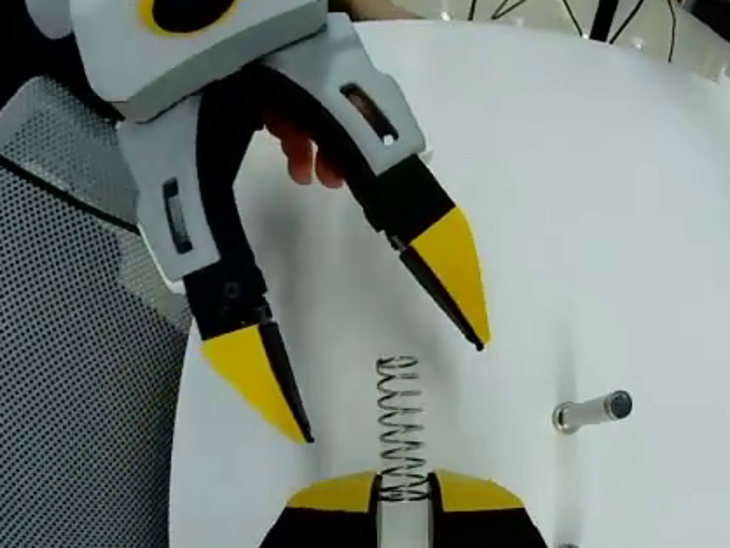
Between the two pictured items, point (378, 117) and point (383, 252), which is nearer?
point (378, 117)

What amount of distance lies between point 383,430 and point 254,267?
0.344 ft

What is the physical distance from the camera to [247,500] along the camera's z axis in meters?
0.161

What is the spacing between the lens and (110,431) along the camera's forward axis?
176 mm

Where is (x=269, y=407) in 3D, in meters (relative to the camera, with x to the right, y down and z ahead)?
(-0.032, 0.044, 0.115)

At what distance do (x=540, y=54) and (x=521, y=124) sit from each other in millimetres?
138

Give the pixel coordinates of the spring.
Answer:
(399,414)

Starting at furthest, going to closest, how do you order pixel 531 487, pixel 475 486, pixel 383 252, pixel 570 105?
1. pixel 570 105
2. pixel 383 252
3. pixel 531 487
4. pixel 475 486

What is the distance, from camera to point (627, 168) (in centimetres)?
22.7

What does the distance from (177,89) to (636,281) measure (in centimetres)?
25.1

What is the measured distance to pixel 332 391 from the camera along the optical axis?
0.599 feet

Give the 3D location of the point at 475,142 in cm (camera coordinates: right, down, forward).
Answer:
(7.9, -9.8, 25.0)

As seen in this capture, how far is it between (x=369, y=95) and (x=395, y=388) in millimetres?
135

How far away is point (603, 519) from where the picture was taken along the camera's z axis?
0.421 ft

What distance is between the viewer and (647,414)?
149 millimetres

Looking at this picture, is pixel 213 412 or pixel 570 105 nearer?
pixel 213 412

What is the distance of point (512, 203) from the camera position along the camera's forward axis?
221 mm

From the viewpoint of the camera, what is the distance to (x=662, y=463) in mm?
134
